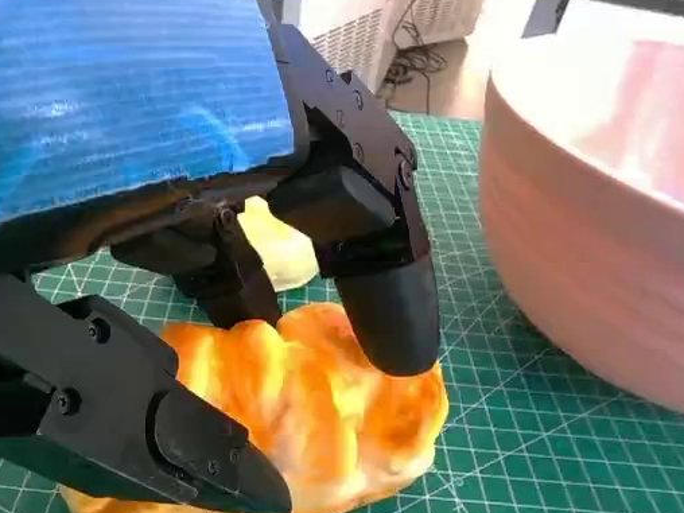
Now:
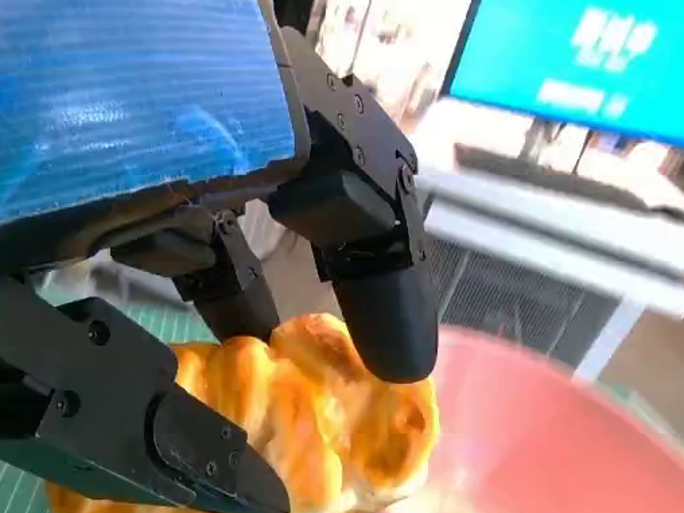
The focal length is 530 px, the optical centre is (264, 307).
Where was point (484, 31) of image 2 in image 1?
out of view
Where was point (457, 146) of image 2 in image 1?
out of view
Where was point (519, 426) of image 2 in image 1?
out of view
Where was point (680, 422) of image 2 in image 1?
out of view
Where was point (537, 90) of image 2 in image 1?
out of view
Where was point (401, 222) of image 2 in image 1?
on the gripper
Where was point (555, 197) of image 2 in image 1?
out of view
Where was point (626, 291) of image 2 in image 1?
out of view
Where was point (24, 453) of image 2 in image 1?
on the gripper
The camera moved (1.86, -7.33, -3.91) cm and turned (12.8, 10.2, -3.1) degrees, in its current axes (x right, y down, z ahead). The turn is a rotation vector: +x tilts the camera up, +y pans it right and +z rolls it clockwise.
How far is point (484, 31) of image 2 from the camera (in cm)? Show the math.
In image 1: out of view, so can't triangulate
Estimated depth ≈ 94.2 cm
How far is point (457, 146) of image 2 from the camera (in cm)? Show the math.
In image 1: out of view, so can't triangulate
Estimated depth ≈ 117.0 cm
